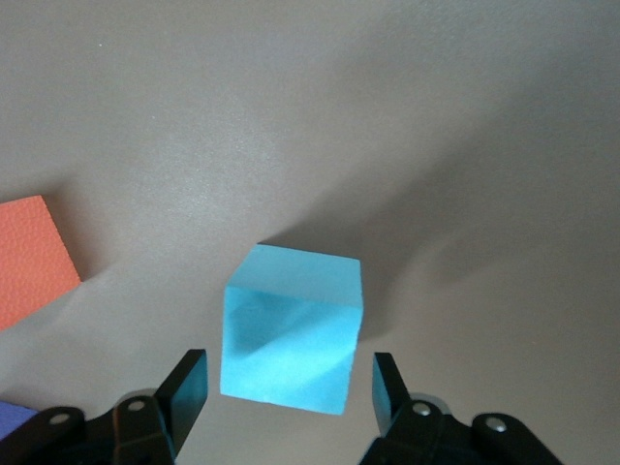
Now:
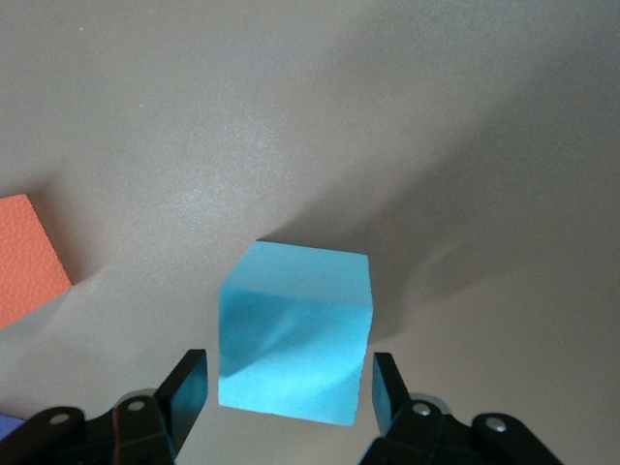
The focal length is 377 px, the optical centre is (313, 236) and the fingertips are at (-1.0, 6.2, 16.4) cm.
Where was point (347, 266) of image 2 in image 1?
[340, 270]
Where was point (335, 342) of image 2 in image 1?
[328, 338]
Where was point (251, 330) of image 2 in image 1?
[251, 327]
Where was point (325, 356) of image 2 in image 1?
[319, 351]
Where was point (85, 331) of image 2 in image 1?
[92, 326]
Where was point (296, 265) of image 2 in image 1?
[294, 268]
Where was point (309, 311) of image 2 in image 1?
[305, 310]
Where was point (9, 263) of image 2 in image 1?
[25, 259]
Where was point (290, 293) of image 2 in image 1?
[288, 293]
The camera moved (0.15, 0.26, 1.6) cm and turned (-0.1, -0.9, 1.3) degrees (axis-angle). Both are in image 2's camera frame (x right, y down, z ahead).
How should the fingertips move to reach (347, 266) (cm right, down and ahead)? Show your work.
Same point in image 1: (340, 270)
Lens distortion: small
Without the rotation = (340, 270) rotated by (0.1, 0.9, -1.3) degrees = (347, 269)
Shift in y = 269 - 266 = 3 px, too small to triangulate
Estimated depth ≈ 18.0 cm
Right of the camera = (x - centre x) * depth / focal length = (347 - 313) * 18.0 / 377 = 1.6 cm
Down from the camera = (y - centre y) * depth / focal length = (266 - 236) * 18.0 / 377 = 1.4 cm
Offset = (right, down, depth) - fingertips = (1.6, 1.4, 18.0) - (-1.0, 6.2, 16.4) = (2.6, -4.8, 1.6) cm
Between the fingers? no
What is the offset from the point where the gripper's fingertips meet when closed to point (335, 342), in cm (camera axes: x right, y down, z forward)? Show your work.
Same point in image 1: (328, 338)
Lens distortion: small
Without the rotation = (328, 338) rotated by (0.1, 0.9, -1.3) degrees = (336, 337)
Shift in y = 337 - 342 = -5 px, too small to triangulate
Estimated depth ≈ 14.9 cm
Right of the camera = (x - centre x) * depth / focal length = (335 - 313) * 14.9 / 377 = 0.9 cm
Down from the camera = (y - centre y) * depth / focal length = (342 - 236) * 14.9 / 377 = 4.2 cm
Offset = (right, down, depth) - fingertips = (0.9, 4.2, 14.9) - (-1.0, 6.2, 16.4) = (1.9, -2.0, -1.5) cm
Between the fingers? no
